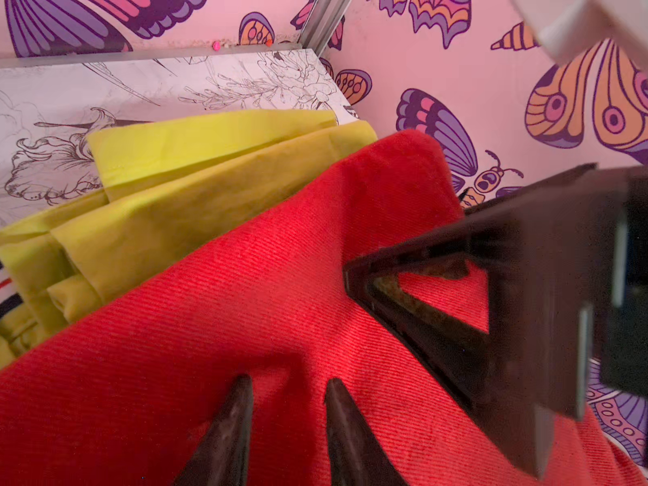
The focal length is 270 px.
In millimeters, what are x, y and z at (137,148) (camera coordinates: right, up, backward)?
(-87, 41, -116)

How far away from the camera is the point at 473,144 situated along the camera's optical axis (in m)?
0.393

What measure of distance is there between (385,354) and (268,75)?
1.132 ft

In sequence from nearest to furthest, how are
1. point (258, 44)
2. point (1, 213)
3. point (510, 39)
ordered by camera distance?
point (1, 213) < point (510, 39) < point (258, 44)

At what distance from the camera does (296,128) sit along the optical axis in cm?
18.7

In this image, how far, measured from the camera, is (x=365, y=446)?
66 millimetres

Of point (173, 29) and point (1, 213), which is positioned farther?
point (173, 29)

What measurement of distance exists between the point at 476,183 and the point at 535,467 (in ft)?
1.296

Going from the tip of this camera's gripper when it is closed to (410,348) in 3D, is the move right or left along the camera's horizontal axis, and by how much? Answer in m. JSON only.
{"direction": "right", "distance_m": 0.043}

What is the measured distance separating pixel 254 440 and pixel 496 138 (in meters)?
0.415

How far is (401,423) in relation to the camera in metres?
0.118

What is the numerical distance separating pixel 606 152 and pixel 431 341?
0.362m

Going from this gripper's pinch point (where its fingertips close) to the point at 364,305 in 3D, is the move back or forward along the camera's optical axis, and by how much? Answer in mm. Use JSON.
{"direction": "forward", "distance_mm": 24}

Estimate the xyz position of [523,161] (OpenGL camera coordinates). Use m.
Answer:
(0.243, 0.094, -0.369)

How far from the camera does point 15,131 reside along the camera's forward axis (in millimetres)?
170

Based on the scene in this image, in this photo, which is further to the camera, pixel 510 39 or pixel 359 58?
pixel 359 58

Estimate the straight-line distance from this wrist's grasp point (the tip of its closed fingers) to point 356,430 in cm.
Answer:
3.2

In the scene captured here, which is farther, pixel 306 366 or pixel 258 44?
pixel 258 44

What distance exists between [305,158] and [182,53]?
240 mm

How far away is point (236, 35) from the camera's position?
0.344m

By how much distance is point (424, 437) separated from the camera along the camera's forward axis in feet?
0.393

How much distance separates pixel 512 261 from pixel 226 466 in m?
0.079

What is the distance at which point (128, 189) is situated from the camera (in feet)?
0.366

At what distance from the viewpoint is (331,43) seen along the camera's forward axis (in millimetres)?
445

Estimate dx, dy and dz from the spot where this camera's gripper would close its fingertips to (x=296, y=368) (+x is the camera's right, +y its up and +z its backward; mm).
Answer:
(0, 0, -18)

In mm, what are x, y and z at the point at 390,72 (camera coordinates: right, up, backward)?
(95, 236, -413)

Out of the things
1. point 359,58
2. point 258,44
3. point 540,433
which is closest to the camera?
point 540,433
